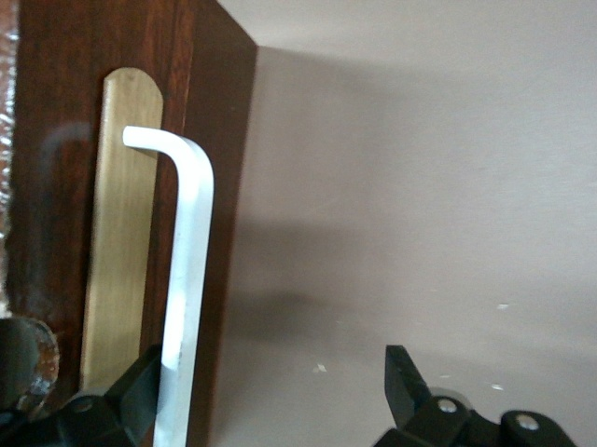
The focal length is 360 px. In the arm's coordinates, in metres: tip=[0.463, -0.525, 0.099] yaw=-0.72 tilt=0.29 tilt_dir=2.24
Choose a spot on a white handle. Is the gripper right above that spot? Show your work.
White handle: at (191, 162)
Spot straight below the gripper: (328, 306)
Error right in the picture: about -0.014 m
Error up in the picture: about 0.086 m
Picture right, in the arm's axes = (cos(yaw), sin(yaw)) = (cos(-0.72), sin(-0.72)) = (0.752, -0.659)
Picture up, in the arm's axes = (-sin(yaw), cos(yaw)) = (0.659, 0.752)
Move = error right * picture right + error up * picture up = -0.014 * (0.752, -0.659) + 0.086 * (0.659, 0.752) = (0.046, 0.074) m
Target = tip + move = (0.463, -0.525) + (0.046, 0.074) = (0.509, -0.451) m
Distance to move = sqrt(0.046^2 + 0.074^2) = 0.087 m
Lined up (within 0.02 m)? 0.087 >= 0.02, so no
